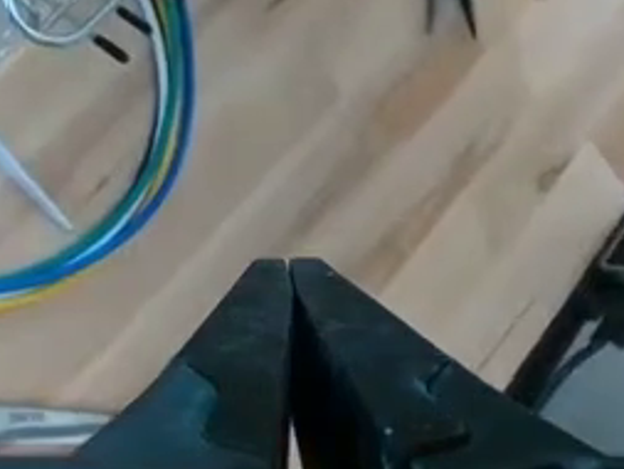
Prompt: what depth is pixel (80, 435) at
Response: 35.6 centimeters

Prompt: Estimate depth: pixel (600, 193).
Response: 51.8 centimeters

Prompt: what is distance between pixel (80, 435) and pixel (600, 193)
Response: 34.5 centimeters

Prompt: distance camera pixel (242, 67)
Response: 40.3 centimeters

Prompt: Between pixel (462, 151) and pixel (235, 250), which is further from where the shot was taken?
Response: Pixel (462, 151)

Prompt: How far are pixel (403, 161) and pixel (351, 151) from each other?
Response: 3.3 centimeters

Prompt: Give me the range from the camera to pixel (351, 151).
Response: 43.2 centimeters

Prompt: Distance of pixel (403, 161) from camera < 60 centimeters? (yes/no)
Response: Yes

